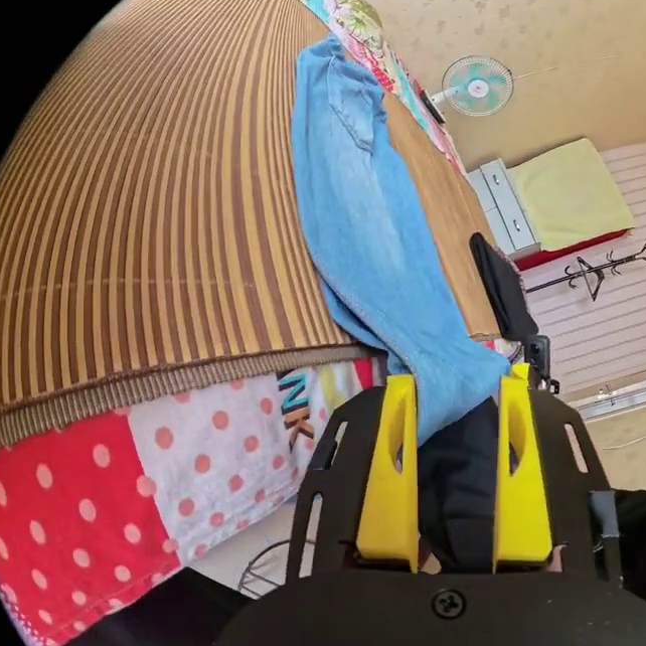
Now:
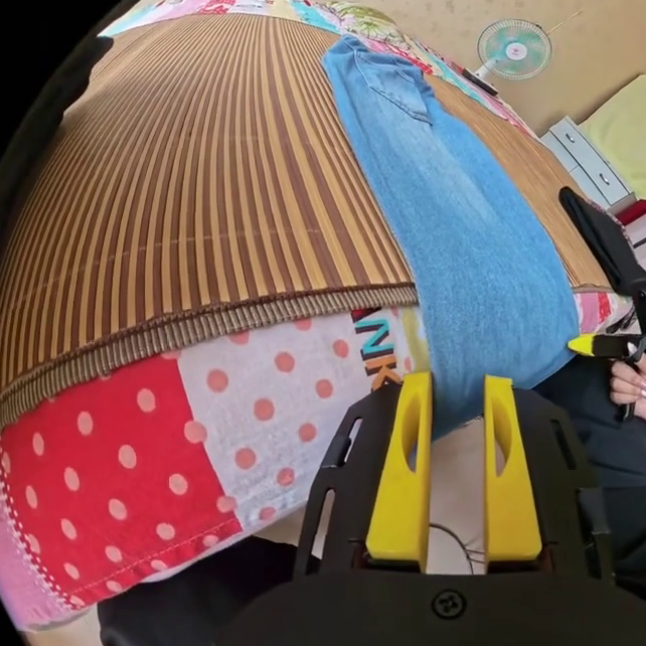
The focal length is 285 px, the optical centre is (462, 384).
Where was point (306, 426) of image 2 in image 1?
[235, 477]
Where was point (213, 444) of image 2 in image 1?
[161, 496]
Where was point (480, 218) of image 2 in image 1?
[394, 272]
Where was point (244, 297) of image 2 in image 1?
[186, 358]
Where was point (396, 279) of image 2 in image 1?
[317, 340]
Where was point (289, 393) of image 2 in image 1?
[223, 449]
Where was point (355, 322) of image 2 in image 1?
[279, 380]
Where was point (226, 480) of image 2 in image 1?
[171, 526]
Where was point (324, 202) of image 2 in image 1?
[261, 250]
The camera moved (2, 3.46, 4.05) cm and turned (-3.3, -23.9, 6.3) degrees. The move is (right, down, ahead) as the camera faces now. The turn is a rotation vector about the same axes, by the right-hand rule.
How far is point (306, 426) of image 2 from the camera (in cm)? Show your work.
In image 1: (235, 477)
Lens distortion: too large to triangulate
Depth by eye: about 13.8 cm
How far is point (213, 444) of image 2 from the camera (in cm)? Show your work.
In image 1: (161, 496)
Lens distortion: too large to triangulate
Depth by eye: about 10.0 cm
